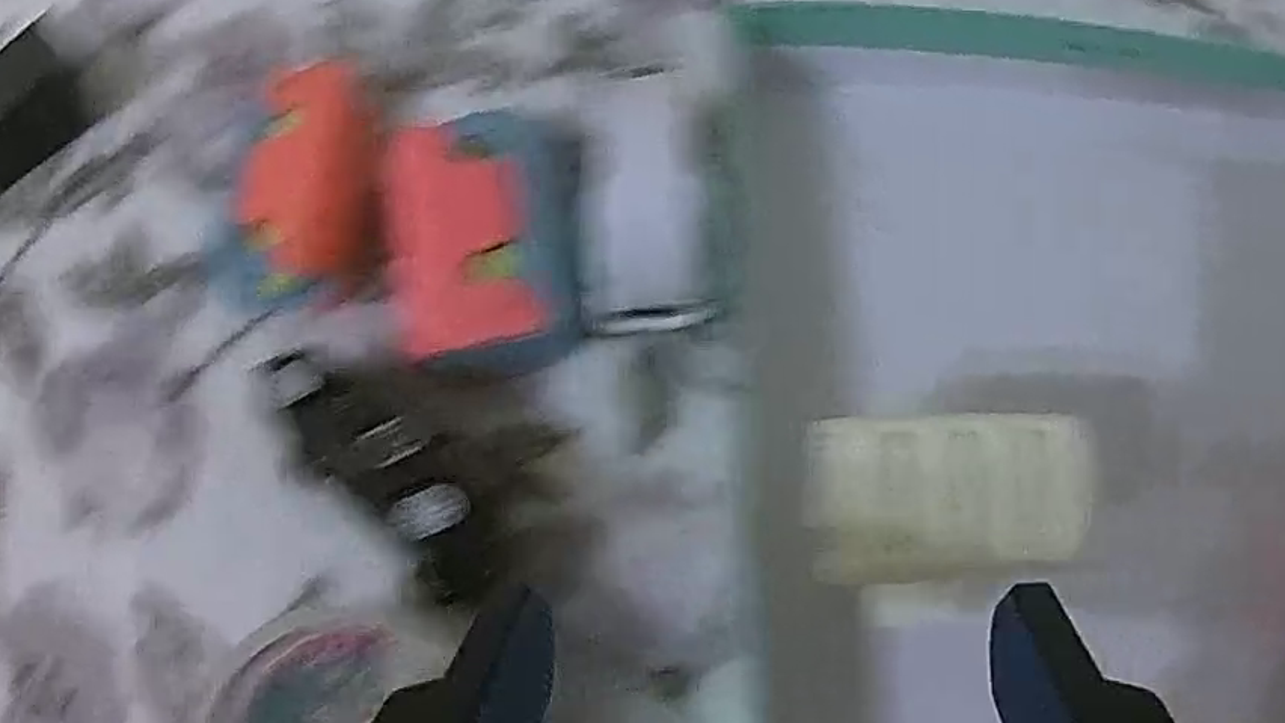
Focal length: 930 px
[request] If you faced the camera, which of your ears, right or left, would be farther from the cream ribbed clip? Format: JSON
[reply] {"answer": "right"}
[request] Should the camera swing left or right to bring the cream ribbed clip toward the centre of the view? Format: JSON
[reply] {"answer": "right"}
